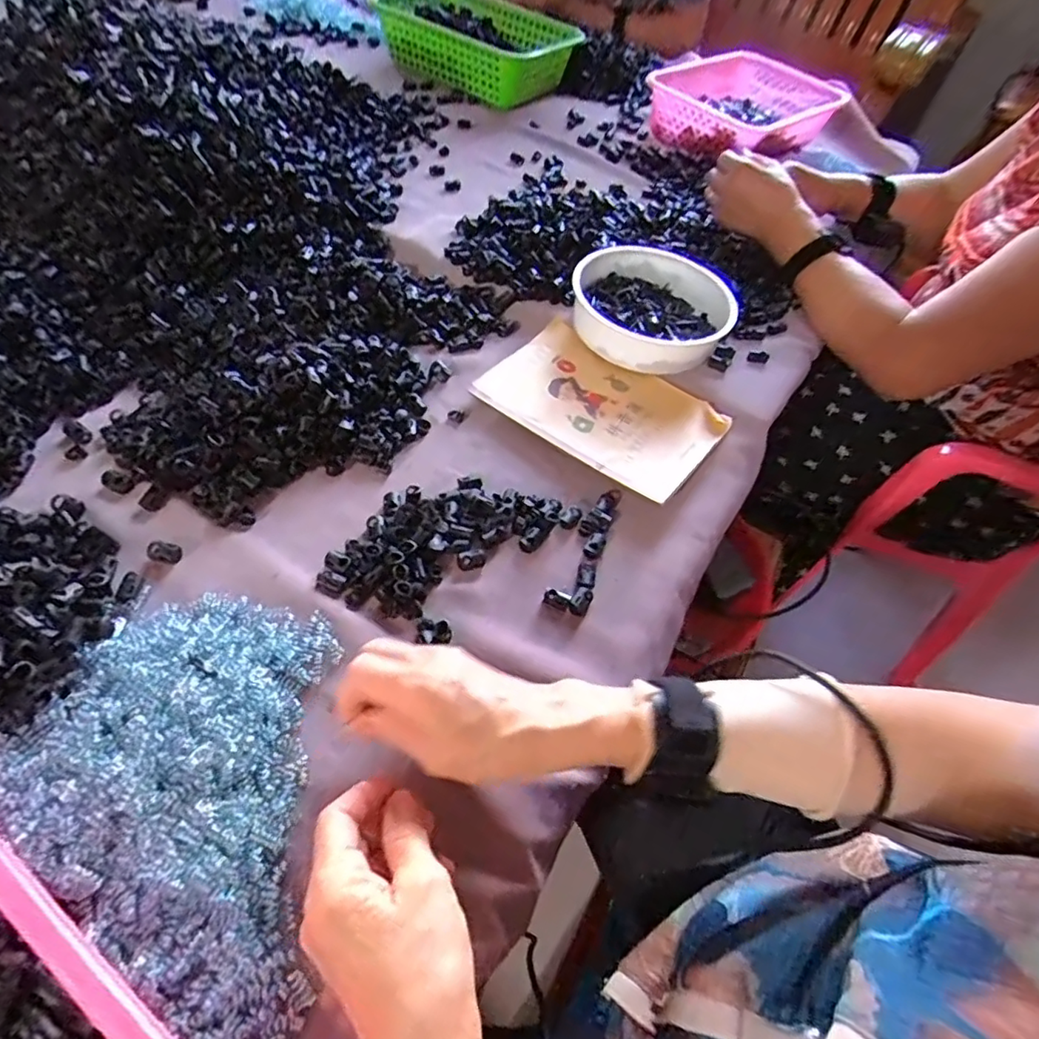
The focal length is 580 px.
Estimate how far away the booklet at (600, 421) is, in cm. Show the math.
Endpoints: (510, 354), (700, 464)
Real size ~ 20.4 cm
Size in the image = sqrt((700 - 510)**2 + (464 - 354)**2) = 220 px
Depth = focal length * real size / size in the image = 580 * 20.4 / 220 = 53.8 cm
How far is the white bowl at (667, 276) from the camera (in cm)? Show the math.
Endpoints: (572, 310), (738, 310)
Real size ~ 17.1 cm
Size in the image = 738 - 572 = 166 px
Depth = focal length * real size / size in the image = 580 * 17.1 / 166 = 59.7 cm
